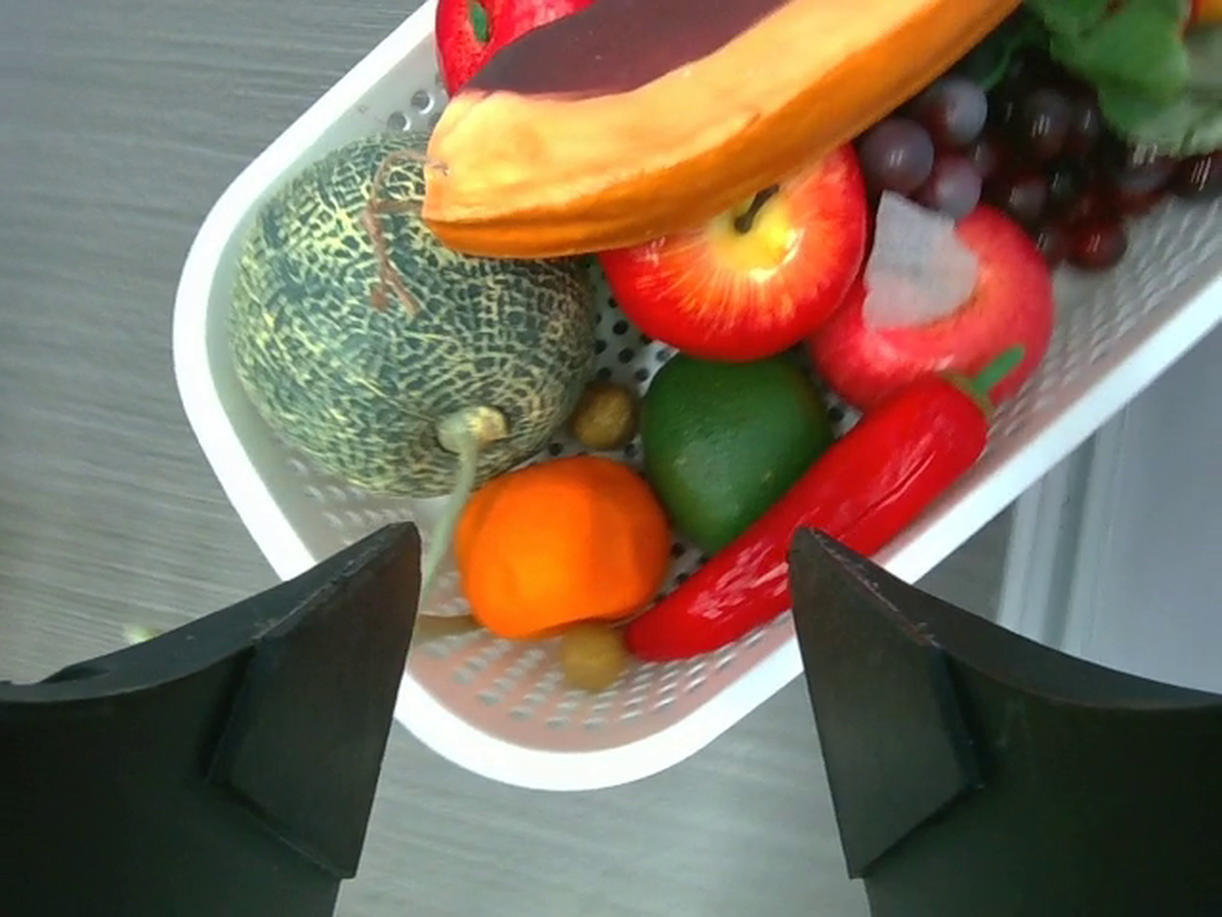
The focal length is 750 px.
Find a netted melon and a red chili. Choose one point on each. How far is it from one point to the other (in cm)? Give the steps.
Netted melon: at (392, 325), depth ~ 20.6 cm
Red chili: at (841, 512), depth ~ 22.0 cm
Offset across the image ~ 13.8 cm
Depth offset = 22.0 - 20.6 = 1.4 cm
Total distance = sqrt(offset across the image**2 + depth offset**2) = sqrt(13.8**2 + 1.4**2) = 13.9 cm
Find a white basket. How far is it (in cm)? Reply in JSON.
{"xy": [203, 293], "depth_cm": 25.4}
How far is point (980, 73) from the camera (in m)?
0.230
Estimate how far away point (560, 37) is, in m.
0.185
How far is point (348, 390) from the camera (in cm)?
21.1
